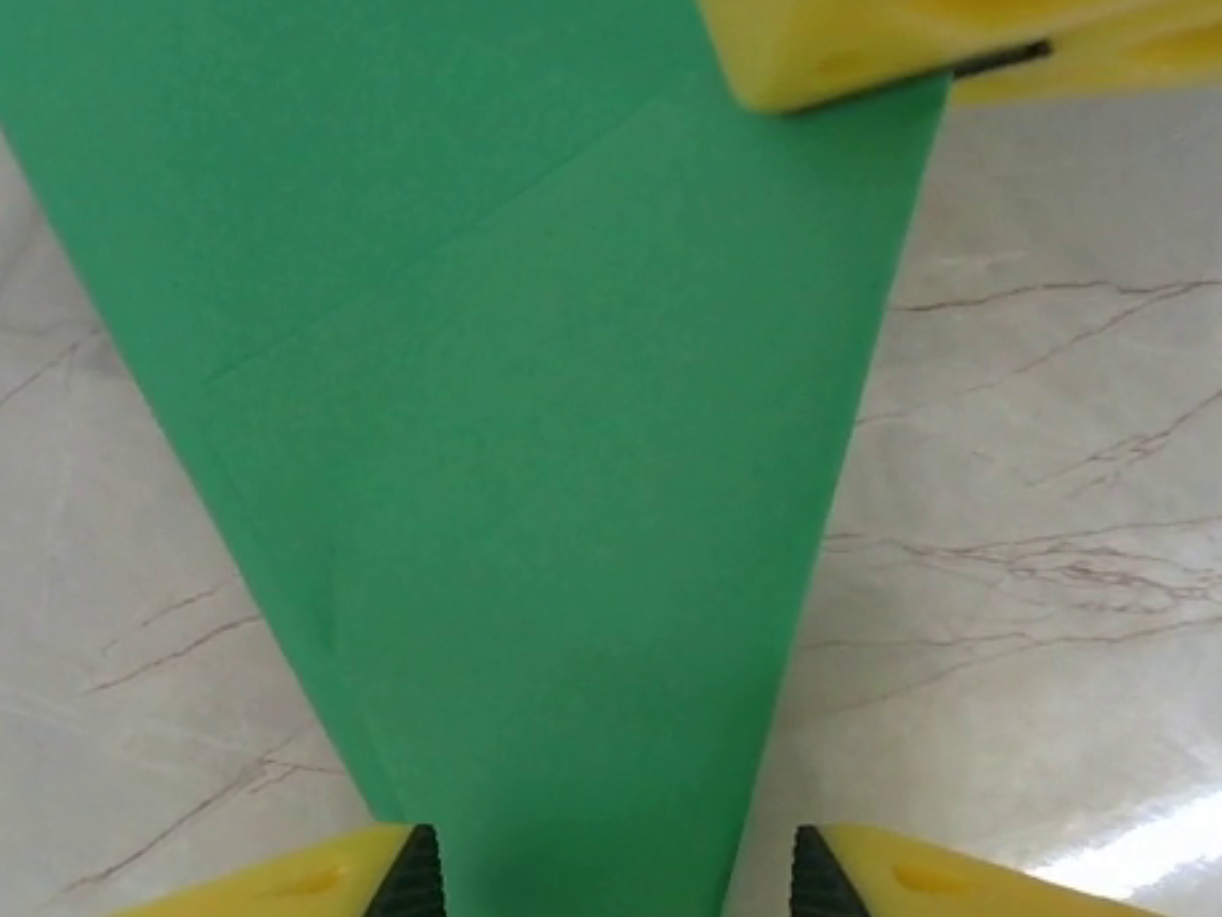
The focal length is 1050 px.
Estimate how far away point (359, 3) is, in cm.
10.4
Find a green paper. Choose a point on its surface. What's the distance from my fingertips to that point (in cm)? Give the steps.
Where the fingertips would meet: pixel (615, 879), depth: about 9.3 cm
Green paper: pixel (495, 322), depth: about 10.2 cm
Ahead = object depth - fingertip depth = 10.2 - 9.3 = 0.9 cm
Right of the fingertips: about -1.2 cm
Down from the fingertips: about -5.1 cm
Straight-line distance = sqrt(ahead^2 + right^2 + down^2) = sqrt(0.9^2 + (-1.2)^2 + (-5.1)^2) = 5.3 cm
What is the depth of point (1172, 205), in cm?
10.6
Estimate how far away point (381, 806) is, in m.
0.108
